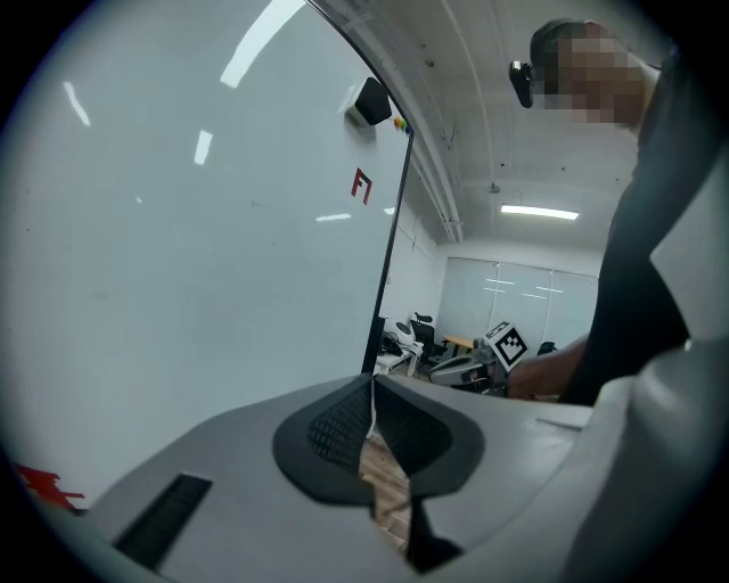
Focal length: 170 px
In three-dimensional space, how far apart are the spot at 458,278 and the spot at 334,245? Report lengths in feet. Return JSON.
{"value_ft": 12}
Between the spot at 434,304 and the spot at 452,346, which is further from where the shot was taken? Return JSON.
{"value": "spot at 434,304"}
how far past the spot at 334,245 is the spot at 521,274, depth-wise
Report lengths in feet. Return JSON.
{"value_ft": 8}
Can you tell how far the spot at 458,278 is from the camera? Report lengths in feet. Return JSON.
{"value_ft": 11}
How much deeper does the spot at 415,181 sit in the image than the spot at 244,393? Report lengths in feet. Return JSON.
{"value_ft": 8}
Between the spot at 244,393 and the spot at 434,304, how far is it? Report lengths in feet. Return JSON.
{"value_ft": 13}
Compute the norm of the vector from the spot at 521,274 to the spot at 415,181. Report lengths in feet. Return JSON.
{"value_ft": 9}
